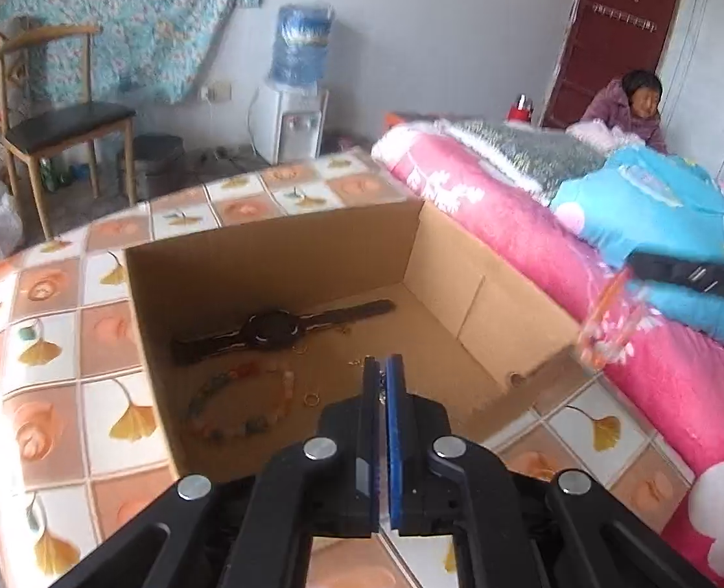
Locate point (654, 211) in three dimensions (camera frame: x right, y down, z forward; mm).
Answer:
(417, -114, 447)

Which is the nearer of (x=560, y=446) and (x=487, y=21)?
(x=560, y=446)

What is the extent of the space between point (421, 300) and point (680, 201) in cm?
45.0

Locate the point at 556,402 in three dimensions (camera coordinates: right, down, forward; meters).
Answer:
(0.198, 0.113, 0.364)

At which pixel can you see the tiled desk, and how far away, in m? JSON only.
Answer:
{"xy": [50, 357], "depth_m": 0.299}

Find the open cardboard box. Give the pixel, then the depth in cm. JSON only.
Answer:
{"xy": [442, 253], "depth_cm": 39.6}

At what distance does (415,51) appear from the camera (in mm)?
1978

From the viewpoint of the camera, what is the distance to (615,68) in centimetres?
212.4

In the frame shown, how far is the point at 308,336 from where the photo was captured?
0.385 meters

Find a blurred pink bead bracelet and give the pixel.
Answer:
(597,322)

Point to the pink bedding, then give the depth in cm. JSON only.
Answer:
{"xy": [503, 234], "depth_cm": 58.3}

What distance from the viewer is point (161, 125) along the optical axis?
157.0 centimetres

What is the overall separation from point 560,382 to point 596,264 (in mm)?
252

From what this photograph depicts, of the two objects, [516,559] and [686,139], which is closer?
[516,559]

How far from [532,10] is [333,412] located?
306.4 centimetres

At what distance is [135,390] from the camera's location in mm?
303

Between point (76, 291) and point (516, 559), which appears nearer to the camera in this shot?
point (516, 559)

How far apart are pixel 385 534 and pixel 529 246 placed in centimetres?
45.6

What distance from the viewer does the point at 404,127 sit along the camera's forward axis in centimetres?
80.1

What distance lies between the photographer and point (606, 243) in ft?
1.689

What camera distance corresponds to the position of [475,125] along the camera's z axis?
78.2 cm
